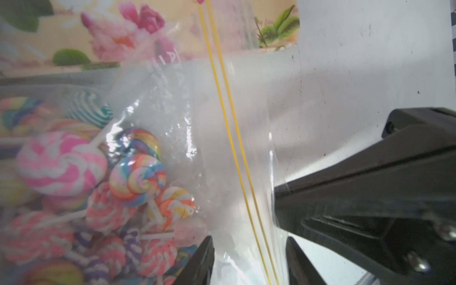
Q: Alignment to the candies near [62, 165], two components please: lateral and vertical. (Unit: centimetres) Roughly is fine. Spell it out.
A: left by eight centimetres and up by five centimetres
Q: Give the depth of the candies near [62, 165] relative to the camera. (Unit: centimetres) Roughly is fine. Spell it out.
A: eight centimetres
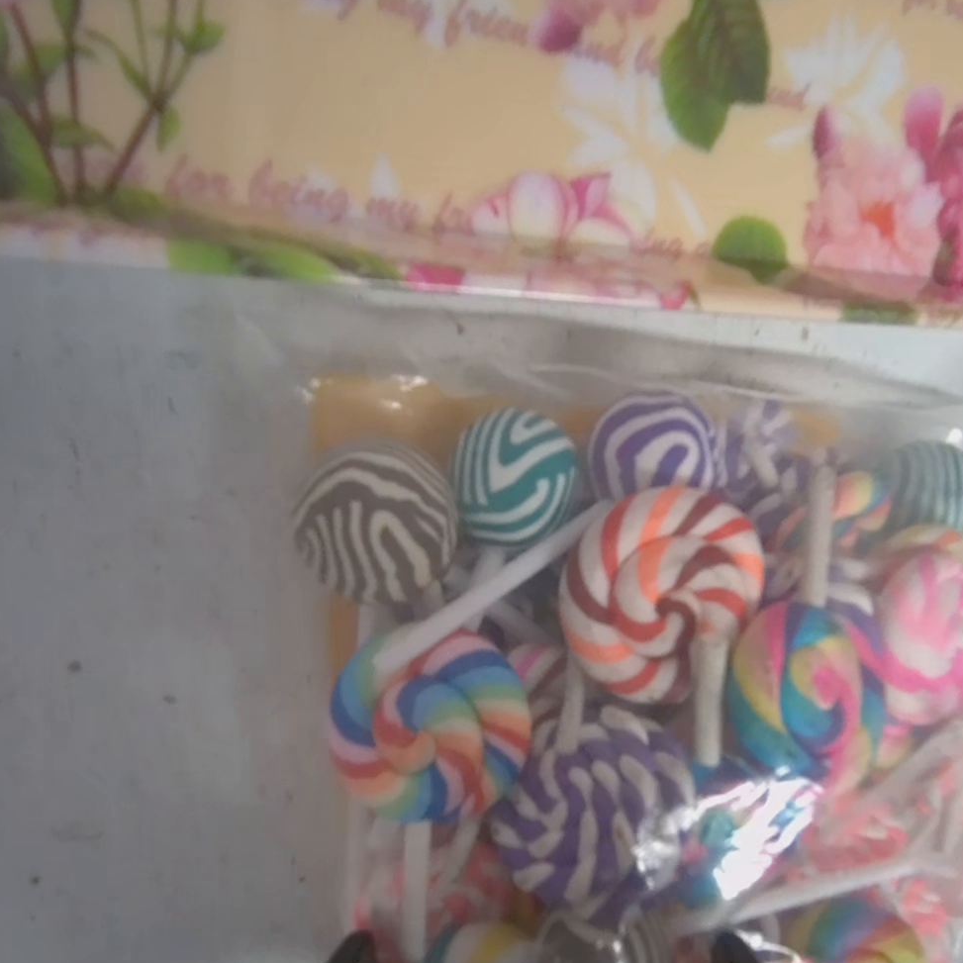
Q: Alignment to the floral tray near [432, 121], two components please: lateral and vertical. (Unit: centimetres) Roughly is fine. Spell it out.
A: left by one centimetre and up by ten centimetres
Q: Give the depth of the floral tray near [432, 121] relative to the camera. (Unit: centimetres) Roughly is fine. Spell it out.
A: eight centimetres
